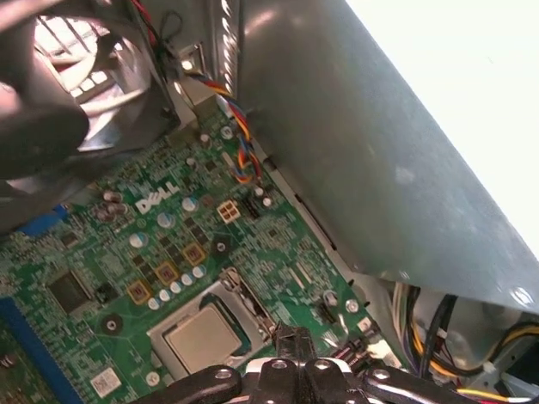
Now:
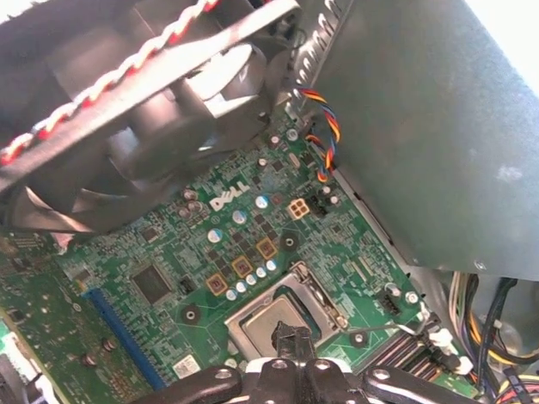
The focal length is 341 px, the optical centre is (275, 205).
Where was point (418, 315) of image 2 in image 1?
[359, 324]
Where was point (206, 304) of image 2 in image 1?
[130, 314]
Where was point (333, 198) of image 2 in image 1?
[265, 201]
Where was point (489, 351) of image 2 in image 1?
[431, 363]
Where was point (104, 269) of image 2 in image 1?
[17, 276]
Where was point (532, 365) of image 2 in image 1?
[480, 377]
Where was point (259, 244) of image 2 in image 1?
[185, 249]
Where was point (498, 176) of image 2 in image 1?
[397, 178]
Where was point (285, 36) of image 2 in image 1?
[121, 15]
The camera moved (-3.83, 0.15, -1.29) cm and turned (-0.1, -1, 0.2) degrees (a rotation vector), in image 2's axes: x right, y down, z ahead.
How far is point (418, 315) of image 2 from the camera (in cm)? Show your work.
Match in image 1: (359, 324)
Lens distortion: small
Corrected for the turn = (359, 324) rotated by (0.1, 1, -0.2) degrees = (366, 324)
Shift in x = 366 - 418 = -52 px
Pixels from centre = 366 - 275 = 91 px
Depth = (focal length · move right - pixels from centre · move ahead) / shift = (341 · (-3.83) - 91 · (-1.29)) / (-52) = (-1306.03 - (-117.39)) / (-52) = -1188.64 / (-52) = 22.9 cm
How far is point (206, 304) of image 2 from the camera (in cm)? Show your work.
Match in image 1: (130, 314)
Lens distortion: small
Corrected for the turn = (130, 314) rotated by (0.1, 1, -0.2) degrees = (137, 313)
Shift in x = 137 - 206 = -69 px
Pixels from centre = 137 - 275 = -138 px
Depth = (focal length · move right - pixels from centre · move ahead) / shift = (341 · (-3.83) - (-138) · (-1.29)) / (-69) = (-1306.03 - 178.02) / (-69) = -1484.05 / (-69) = 21.5 cm
